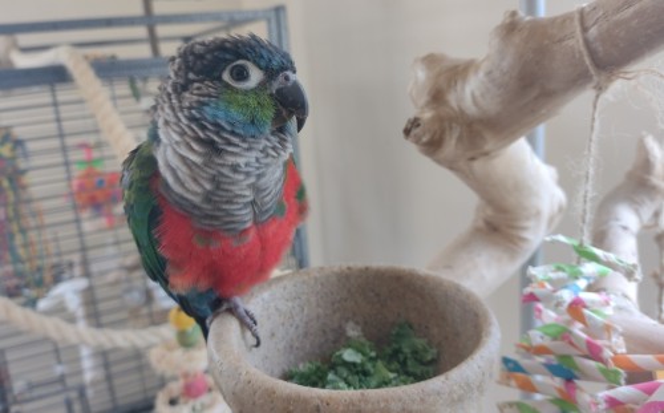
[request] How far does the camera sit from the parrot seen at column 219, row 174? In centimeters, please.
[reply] 29.8cm
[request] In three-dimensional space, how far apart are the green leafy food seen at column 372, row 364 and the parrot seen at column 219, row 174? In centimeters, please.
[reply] 10.3cm
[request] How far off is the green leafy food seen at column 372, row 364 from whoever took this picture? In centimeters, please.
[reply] 29.2cm
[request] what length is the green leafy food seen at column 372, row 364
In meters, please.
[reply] 0.064m
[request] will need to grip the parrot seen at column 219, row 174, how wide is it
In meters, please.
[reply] 0.079m
